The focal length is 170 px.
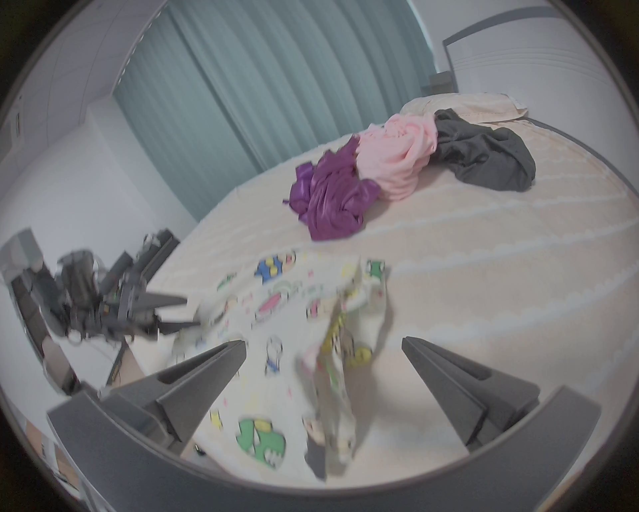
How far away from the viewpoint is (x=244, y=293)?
0.217 meters

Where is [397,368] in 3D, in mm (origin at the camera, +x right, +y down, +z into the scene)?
(64, 90, 118)

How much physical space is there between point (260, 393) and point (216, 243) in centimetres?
55.6

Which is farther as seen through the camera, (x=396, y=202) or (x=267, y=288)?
(x=396, y=202)

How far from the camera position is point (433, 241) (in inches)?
7.30

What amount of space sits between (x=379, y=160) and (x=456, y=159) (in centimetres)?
14.6

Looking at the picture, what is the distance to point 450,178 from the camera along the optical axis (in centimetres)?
25.2

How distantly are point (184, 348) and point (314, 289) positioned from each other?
0.712 feet

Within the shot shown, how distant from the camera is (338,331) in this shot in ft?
0.393

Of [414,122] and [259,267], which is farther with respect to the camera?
[414,122]

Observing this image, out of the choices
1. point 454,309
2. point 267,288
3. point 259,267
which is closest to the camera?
point 454,309

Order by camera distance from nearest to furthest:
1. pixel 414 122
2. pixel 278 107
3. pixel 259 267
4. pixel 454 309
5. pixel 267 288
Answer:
pixel 454 309 → pixel 267 288 → pixel 259 267 → pixel 414 122 → pixel 278 107

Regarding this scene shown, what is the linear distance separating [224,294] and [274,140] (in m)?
1.604

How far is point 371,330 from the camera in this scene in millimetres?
135

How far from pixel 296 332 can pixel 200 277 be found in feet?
1.371

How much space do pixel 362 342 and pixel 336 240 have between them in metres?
0.169

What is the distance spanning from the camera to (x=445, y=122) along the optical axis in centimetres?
22.0

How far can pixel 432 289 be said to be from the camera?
14.8 centimetres

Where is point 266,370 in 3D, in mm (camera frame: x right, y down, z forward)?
(-45, 97, 128)

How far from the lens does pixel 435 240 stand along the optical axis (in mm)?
185

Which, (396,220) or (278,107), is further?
(278,107)

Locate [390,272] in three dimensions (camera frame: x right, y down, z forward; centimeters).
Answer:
(8.0, 1.8, 18.5)

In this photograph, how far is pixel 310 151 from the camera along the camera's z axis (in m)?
1.045
